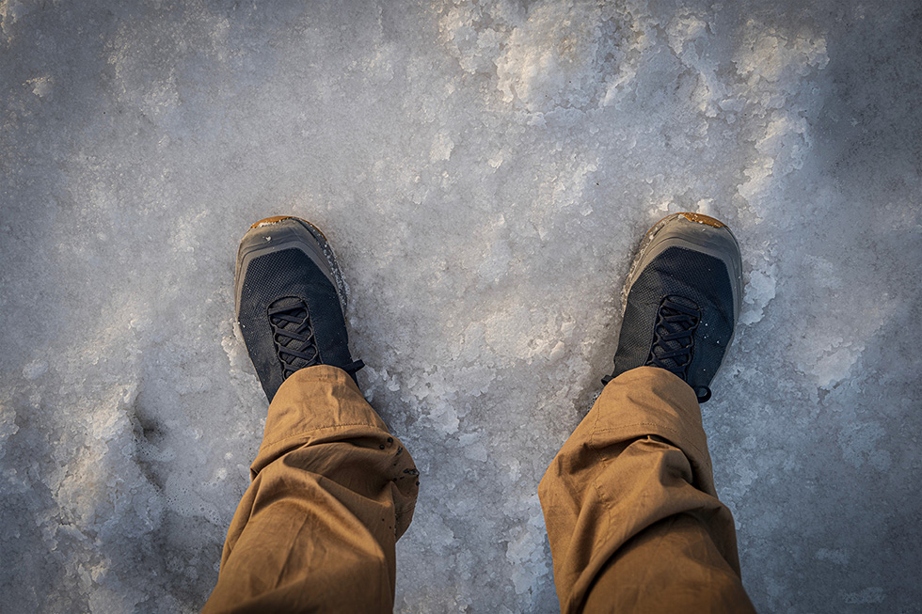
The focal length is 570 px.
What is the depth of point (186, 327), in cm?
59.4
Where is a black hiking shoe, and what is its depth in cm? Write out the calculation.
Location: (681, 300)
Edge pixels: (666, 369), (700, 215)
Size in pixels = √((700 - 666)² + (369 - 215)²) = 158 px
Real size ≈ 15.5 cm
Depth = focal length · real size / size in pixels = 570 · 15.5 / 158 = 55.9 cm
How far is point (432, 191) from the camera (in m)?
0.576
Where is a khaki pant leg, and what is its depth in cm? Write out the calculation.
Location: (319, 505)
Edge pixels: (291, 610), (351, 379)
Size in pixels = √((351 - 291)² + (610 - 379)²) = 239 px
Real size ≈ 17.7 cm
Depth = focal length · real size / size in pixels = 570 · 17.7 / 239 = 42.2 cm
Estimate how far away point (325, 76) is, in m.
0.576
